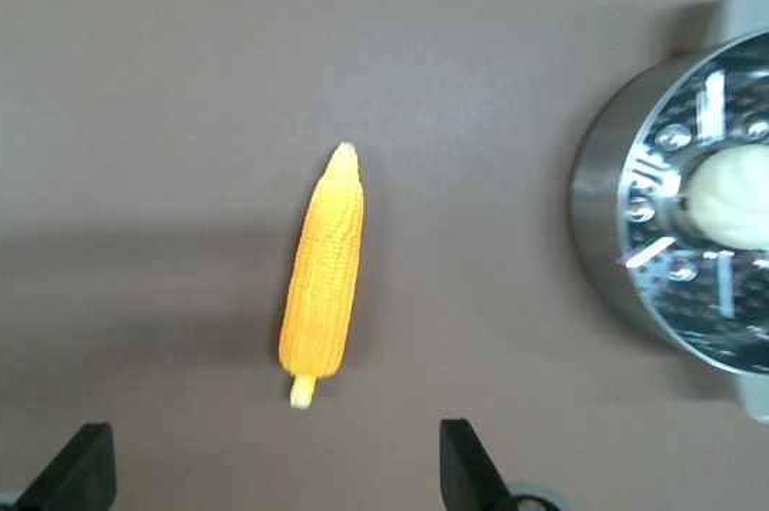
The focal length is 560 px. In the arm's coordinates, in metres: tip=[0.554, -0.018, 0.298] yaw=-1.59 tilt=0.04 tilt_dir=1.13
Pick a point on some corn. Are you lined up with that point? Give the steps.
Corn: pixel (323, 271)
Where the gripper would land: (310, 276)
Error right in the picture ≈ 0.010 m
Error up in the picture ≈ 0.003 m
Picture right, in the arm's axes = (cos(yaw), sin(yaw)) = (cos(-1.59), sin(-1.59)) = (-0.019, -1.000)
Picture up, in the arm's axes = (-sin(yaw), cos(yaw)) = (1.000, -0.019)
Move = error right * picture right + error up * picture up = 0.010 * (-0.019, -1.000) + 0.003 * (1.000, -0.019) = (0.003, -0.010) m
Goal = tip + move = (0.554, -0.018) + (0.003, -0.010) = (0.557, -0.028) m
Length of the move = sqrt(0.003^2 + (-0.010)^2) = 0.010 m
Lined up (within 0.02 m)? 0.010 < 0.02, so yes
